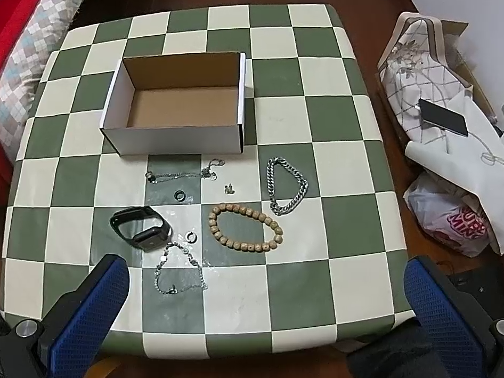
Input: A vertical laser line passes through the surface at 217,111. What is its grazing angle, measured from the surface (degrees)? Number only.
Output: 90
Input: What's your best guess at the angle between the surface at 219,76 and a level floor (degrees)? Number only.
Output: 85
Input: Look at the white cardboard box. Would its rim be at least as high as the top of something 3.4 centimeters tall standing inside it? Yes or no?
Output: yes
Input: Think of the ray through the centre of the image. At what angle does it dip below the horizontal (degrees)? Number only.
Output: 69
